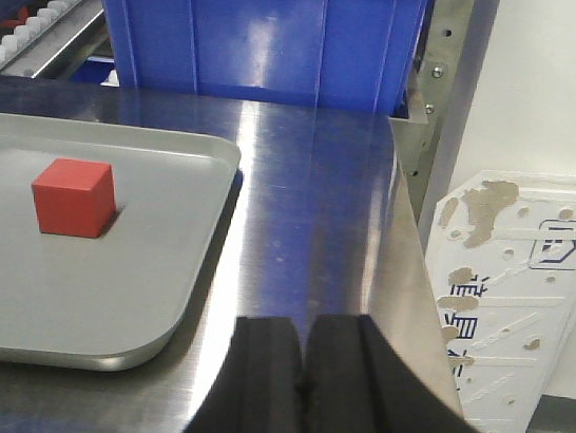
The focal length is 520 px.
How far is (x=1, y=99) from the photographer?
532 mm

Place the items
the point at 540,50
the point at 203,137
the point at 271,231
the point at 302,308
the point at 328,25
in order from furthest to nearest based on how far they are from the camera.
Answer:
the point at 540,50
the point at 328,25
the point at 203,137
the point at 271,231
the point at 302,308

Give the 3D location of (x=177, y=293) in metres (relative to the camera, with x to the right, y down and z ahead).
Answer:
(-0.062, 0.043, 0.299)

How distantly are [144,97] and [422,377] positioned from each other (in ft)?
1.402

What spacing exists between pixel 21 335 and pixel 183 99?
35.4 centimetres

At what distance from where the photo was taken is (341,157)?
0.476 metres

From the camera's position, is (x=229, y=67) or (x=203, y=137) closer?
(x=203, y=137)

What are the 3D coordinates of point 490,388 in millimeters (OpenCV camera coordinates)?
(407, 346, 1055)

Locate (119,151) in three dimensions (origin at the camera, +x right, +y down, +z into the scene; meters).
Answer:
(-0.139, -0.054, 0.439)

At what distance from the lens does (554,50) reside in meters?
0.750

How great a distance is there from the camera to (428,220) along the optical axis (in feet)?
2.852

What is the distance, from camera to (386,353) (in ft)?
0.317

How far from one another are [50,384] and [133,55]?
416mm

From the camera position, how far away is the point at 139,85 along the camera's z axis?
0.597m

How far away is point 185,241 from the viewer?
340mm

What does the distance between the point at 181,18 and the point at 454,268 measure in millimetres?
621

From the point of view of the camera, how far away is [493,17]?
73.4 cm

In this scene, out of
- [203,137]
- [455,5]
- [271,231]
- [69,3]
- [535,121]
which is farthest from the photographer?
[69,3]

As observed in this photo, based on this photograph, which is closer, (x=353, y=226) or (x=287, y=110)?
(x=353, y=226)

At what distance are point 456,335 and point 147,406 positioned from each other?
84.9 centimetres

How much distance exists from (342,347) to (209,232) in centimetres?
24.0

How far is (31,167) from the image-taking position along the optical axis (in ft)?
1.337

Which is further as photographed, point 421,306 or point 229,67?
point 229,67
